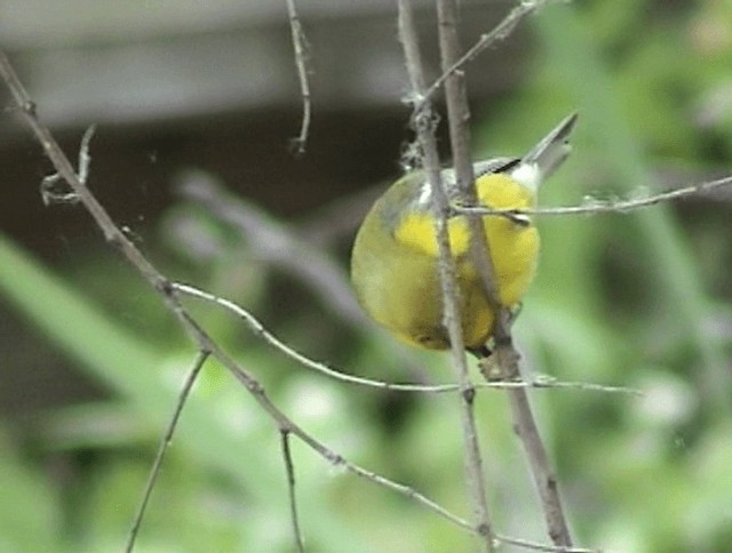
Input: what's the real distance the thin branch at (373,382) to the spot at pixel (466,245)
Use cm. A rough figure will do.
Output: 7
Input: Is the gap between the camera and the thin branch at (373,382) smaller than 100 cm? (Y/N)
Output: Y
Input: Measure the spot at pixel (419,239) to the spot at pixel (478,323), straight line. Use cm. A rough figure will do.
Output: 3
